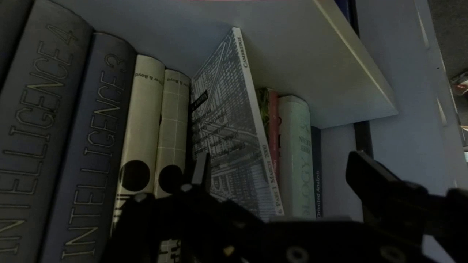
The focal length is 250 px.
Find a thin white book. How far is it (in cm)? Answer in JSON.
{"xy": [142, 130], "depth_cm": 19.9}
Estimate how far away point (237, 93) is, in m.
0.174
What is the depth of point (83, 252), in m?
0.158
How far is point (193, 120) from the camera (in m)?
0.234
